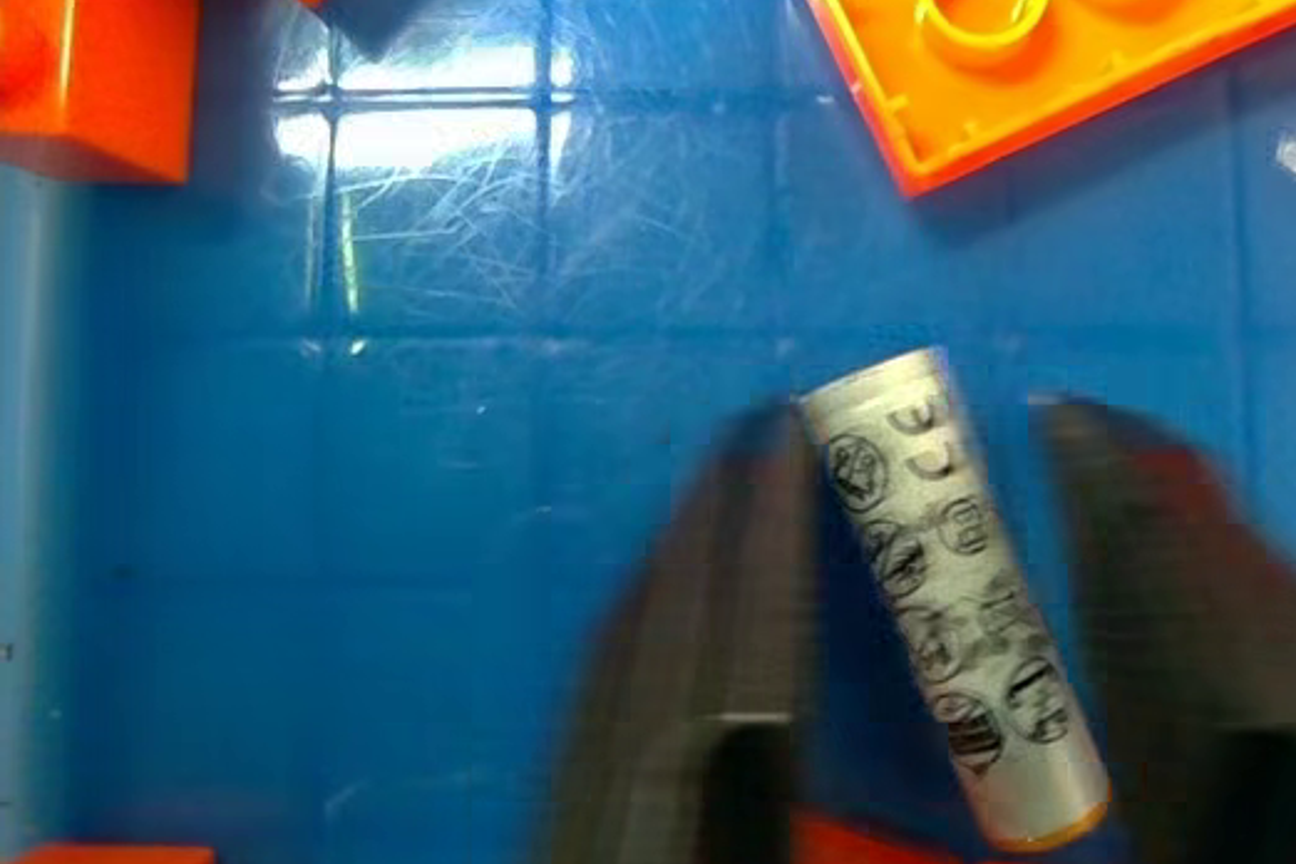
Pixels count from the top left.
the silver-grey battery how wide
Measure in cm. 1.4 cm
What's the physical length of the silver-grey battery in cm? 5.1 cm
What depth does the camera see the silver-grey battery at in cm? 9.9 cm
